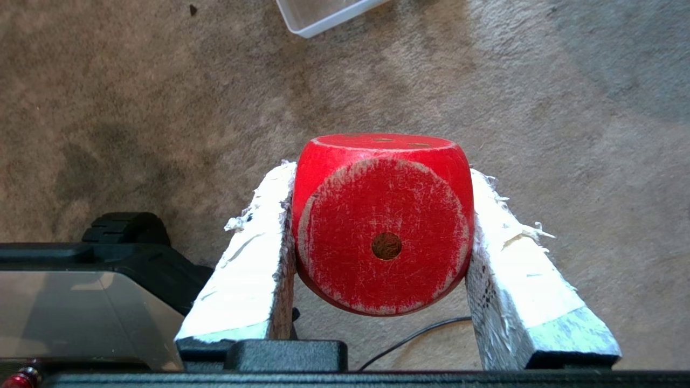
The photo places point [75, 281] at a depth of 32.9 cm.
The camera is separated from point [524, 147] by 54.9 cm.
The distance from the camera to point [654, 194] is 56.6 cm.
Seen from the camera, point [213, 206] lies at a depth of 57.1 cm.
Of point [91, 344] and point [317, 92], the camera is closer to point [91, 344].
